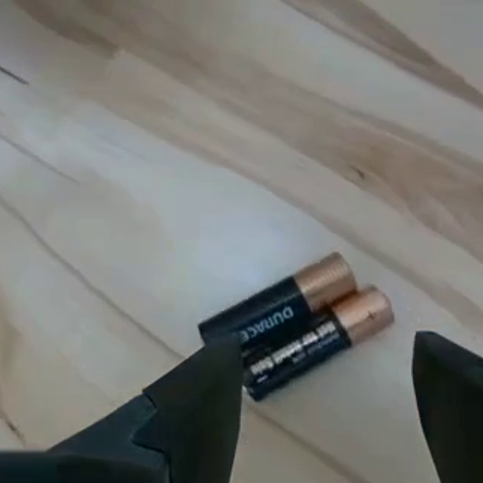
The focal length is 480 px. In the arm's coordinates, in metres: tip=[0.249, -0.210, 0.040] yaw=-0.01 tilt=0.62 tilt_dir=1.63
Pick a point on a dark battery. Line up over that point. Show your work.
Dark battery: at (274, 314)
Going straight down, the gripper lands at: (321, 363)
Gap right in the image ~ -0.014 m
Gap up in the image ~ 0.014 m
Image right, in the arm's axes = (cos(yaw), sin(yaw)) = (cos(-0.01), sin(-0.01)) = (1.000, -0.010)
Image up, in the arm's axes = (-sin(yaw), cos(yaw)) = (0.010, 1.000)
Move = gap right * image right + gap up * image up = -0.014 * (1.000, -0.010) + 0.014 * (0.010, 1.000) = (-0.014, 0.014) m
Target = tip + move = (0.249, -0.210) + (-0.014, 0.014) = (0.235, -0.196) m
Distance to move = sqrt((-0.014)**2 + 0.014**2) = 0.01980 m
Already lined up (within 0.02 m)? 0.01980 < 0.02, so yes
